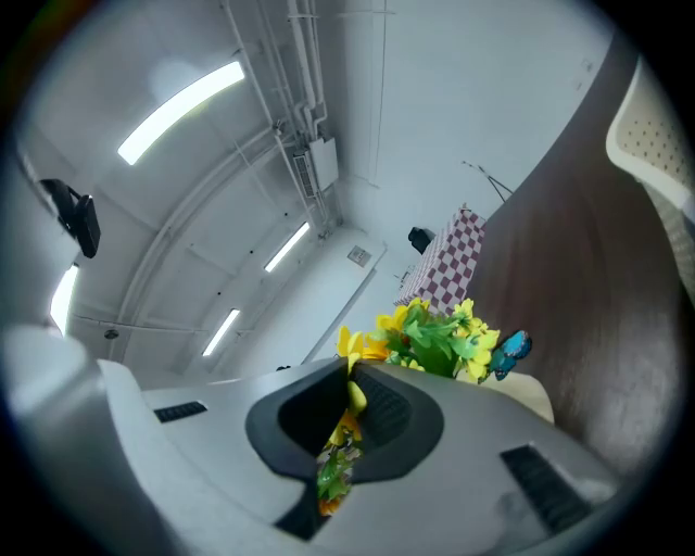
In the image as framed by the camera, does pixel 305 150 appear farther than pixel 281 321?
No

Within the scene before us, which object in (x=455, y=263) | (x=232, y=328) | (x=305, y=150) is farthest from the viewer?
(x=232, y=328)

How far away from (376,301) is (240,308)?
3.144 metres

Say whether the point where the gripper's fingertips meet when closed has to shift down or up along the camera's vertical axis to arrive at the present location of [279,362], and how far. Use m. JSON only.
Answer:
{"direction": "down", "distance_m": 2.112}

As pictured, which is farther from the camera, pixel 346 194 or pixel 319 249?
pixel 319 249

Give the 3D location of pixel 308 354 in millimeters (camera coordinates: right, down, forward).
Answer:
(-941, 1922, 3653)

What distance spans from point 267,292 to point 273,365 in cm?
184.2

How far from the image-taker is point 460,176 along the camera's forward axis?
167.2cm

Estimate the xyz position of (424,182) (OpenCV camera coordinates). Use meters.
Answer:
(1.119, -1.354, 2.103)

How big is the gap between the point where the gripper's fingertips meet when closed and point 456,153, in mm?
2388

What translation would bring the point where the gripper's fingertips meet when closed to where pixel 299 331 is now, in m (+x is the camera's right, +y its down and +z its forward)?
(-1.185, 1.339, 3.677)

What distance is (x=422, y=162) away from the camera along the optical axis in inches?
72.27

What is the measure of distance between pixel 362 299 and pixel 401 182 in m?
2.666

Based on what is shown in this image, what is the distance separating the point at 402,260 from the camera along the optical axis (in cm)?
416.0

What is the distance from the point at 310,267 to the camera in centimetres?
420.2

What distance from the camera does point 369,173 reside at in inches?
99.28

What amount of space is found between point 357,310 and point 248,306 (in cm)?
257.2

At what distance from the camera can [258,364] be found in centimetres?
359.0

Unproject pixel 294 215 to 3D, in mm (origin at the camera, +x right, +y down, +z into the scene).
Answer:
(-1131, -1259, 3276)

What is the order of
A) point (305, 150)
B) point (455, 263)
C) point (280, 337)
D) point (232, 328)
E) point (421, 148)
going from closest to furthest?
point (455, 263)
point (421, 148)
point (305, 150)
point (232, 328)
point (280, 337)

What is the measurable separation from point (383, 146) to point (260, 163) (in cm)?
178.4

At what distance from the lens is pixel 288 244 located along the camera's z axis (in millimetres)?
2778

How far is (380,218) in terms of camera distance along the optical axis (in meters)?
3.446

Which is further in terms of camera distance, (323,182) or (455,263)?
(323,182)

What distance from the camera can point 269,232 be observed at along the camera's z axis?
2984mm

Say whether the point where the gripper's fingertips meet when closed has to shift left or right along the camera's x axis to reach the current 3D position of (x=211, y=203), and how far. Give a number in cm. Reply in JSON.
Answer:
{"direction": "left", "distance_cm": 187.1}

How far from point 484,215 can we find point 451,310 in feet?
6.187
